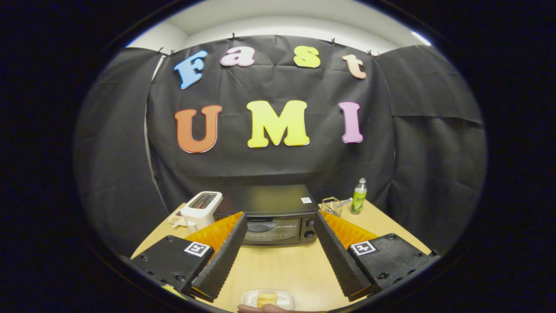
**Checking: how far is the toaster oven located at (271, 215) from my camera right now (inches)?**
14.3 inches

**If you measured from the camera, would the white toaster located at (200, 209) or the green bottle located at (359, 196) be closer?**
the white toaster

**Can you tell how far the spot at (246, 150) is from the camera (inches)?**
29.2 inches

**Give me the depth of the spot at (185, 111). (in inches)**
26.3 inches

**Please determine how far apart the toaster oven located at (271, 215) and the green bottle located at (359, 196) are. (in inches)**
16.3 inches

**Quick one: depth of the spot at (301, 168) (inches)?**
30.2 inches

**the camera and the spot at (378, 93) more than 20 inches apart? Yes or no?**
yes

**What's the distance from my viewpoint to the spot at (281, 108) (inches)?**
29.8 inches

